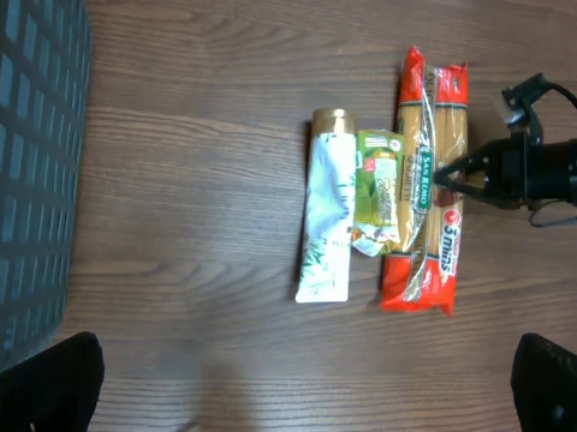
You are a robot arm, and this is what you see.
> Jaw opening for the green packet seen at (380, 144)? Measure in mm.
Just about 44 mm.
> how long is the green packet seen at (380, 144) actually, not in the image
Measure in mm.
Probably 138 mm.
